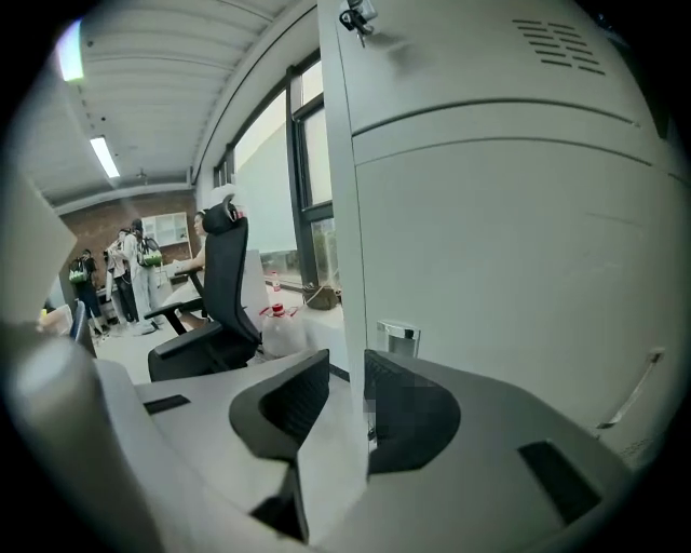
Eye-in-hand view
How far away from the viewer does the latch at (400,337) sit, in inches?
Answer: Approx. 5.7in
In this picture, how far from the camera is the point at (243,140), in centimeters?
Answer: Approx. 171.0cm
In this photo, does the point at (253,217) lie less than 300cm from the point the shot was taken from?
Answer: Yep
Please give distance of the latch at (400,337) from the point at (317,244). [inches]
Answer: Approx. 49.0in
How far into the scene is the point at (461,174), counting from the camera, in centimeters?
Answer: Approx. 8.5cm
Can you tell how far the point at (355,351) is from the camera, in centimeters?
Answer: Approx. 18.7cm
